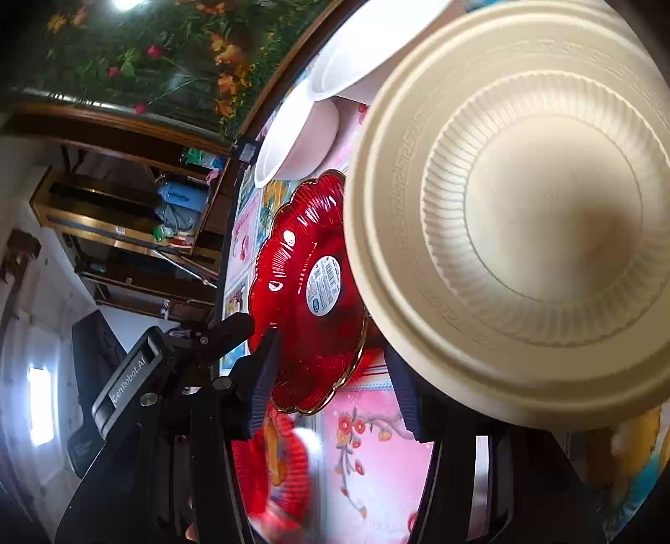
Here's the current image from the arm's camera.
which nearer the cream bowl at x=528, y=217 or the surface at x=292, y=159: the cream bowl at x=528, y=217
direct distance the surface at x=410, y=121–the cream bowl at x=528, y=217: 0.065 m
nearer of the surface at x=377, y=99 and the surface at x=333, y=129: the surface at x=377, y=99
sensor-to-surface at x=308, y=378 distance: 0.159 m
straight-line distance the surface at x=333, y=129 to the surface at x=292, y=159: 0.047 m
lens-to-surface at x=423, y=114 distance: 0.096 m
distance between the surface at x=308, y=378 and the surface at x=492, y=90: 0.195 m
